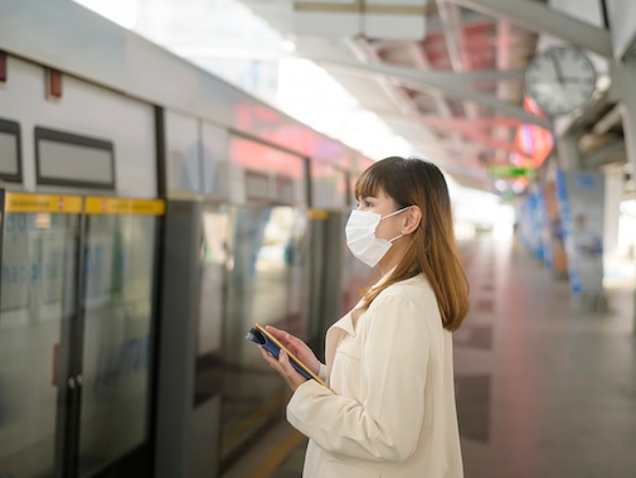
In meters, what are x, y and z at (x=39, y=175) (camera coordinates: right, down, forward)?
(-1.23, -0.28, 4.03)

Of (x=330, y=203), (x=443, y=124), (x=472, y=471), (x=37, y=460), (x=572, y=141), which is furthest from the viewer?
(x=443, y=124)

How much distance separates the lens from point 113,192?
4.81 m

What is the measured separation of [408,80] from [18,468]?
609 inches

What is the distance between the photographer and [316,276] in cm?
992

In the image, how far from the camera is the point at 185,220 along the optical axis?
5.19 m

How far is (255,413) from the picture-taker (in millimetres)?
7023

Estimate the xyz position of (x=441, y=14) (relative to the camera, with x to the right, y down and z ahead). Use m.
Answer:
(2.58, -4.68, 18.96)

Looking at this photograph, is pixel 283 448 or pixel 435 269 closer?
pixel 435 269

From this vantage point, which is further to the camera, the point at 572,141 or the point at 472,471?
the point at 572,141

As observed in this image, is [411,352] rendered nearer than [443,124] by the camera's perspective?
Yes

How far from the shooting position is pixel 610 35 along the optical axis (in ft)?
31.5

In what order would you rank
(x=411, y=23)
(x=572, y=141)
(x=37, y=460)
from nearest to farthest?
(x=37, y=460), (x=411, y=23), (x=572, y=141)

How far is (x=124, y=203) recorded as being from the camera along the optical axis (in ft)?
15.9

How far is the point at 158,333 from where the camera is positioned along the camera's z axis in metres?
5.30

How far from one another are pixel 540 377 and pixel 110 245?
6429 millimetres

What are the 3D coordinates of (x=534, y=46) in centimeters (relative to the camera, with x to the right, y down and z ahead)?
(615, -547, 2578)

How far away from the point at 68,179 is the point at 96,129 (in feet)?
1.36

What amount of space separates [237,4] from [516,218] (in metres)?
67.2

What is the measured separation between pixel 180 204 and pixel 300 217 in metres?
3.16

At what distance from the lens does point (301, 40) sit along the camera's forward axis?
18844mm

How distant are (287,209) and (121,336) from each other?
9.87 ft

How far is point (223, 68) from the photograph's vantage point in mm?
7977
